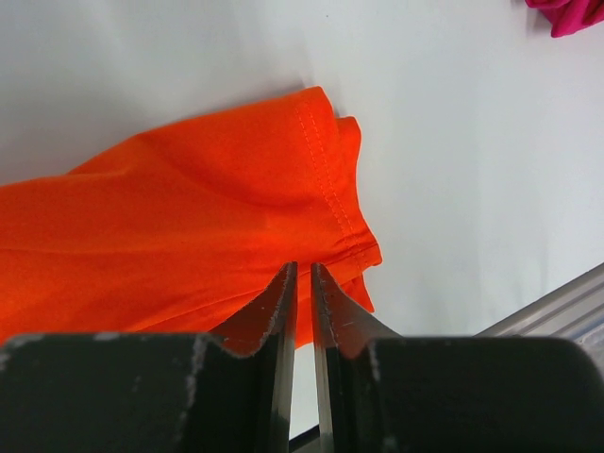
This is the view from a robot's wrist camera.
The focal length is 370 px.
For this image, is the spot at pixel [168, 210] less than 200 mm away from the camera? yes
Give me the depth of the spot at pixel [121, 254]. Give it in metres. approximately 0.173 m
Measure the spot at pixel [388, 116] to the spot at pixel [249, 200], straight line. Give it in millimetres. approximately 99 mm
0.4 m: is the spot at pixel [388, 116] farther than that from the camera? no
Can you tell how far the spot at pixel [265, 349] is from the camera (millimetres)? approximately 72 mm
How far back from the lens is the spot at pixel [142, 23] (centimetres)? approximately 15.8 cm
